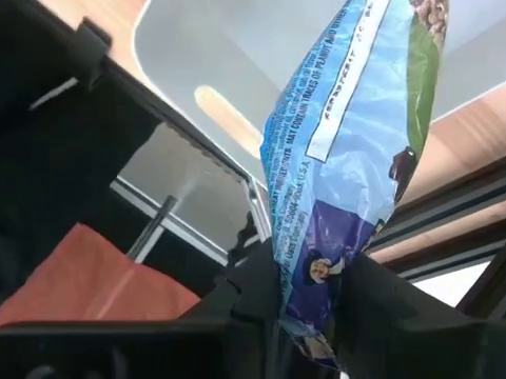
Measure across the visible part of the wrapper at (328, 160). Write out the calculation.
Physical size ≈ 3.8 cm
Edges: (265, 134), (402, 190)
Size in pixels = √((402 - 265)² + (190 - 134)²) = 148 px
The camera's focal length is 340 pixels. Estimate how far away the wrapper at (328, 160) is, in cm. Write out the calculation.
Depth = focal length · physical size / size in pixels = 340 · 3.8 / 148 = 8.7 cm
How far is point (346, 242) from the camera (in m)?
0.083
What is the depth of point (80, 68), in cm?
28.9
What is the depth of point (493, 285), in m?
0.187
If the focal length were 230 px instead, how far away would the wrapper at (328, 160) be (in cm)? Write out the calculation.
Depth = focal length · physical size / size in pixels = 230 · 3.8 / 148 = 5.9 cm
